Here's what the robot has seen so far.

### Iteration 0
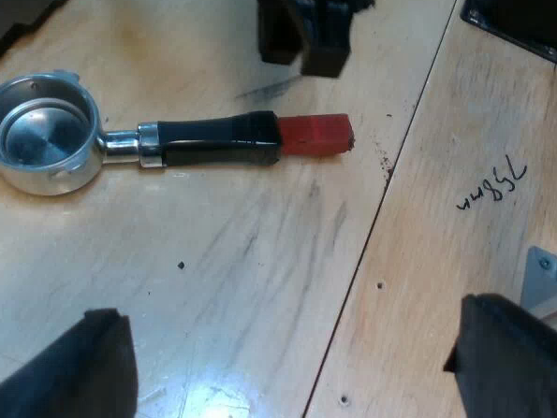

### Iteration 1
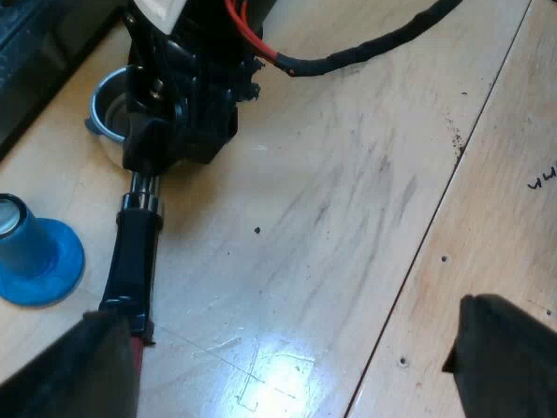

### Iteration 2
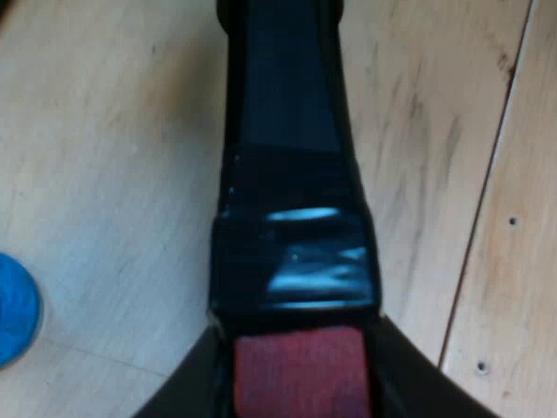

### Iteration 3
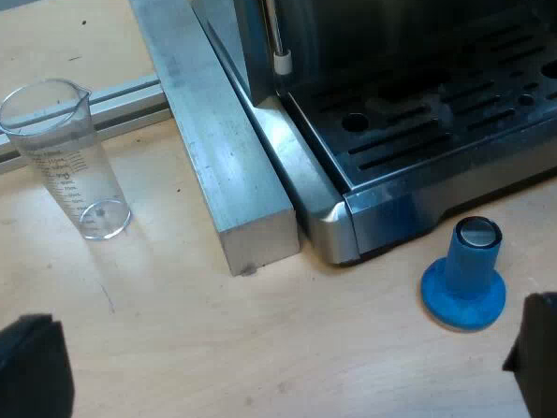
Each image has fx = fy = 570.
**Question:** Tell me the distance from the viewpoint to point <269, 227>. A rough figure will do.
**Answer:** 37 cm

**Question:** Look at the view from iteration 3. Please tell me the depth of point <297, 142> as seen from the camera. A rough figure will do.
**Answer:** 40 cm

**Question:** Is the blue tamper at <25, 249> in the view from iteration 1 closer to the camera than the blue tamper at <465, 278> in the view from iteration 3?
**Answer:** yep

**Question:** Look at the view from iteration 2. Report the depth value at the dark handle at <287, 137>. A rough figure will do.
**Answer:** 10 cm

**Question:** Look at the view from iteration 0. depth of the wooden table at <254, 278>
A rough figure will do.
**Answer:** 32 cm

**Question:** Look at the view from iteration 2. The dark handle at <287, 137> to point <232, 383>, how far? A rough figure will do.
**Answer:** 4 cm

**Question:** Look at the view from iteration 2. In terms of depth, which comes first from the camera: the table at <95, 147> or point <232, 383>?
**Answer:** point <232, 383>

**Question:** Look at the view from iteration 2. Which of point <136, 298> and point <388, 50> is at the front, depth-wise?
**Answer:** point <136, 298>

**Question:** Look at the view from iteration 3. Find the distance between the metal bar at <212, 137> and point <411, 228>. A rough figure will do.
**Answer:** 16 cm

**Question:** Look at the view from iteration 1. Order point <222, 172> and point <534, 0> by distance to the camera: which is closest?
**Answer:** point <222, 172>

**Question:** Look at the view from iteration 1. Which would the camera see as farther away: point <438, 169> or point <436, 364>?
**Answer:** point <438, 169>

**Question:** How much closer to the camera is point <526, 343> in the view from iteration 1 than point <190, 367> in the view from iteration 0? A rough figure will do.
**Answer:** 21 cm

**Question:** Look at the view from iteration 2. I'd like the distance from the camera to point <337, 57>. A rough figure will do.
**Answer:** 11 cm

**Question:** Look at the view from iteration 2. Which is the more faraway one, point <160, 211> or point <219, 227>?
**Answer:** point <160, 211>

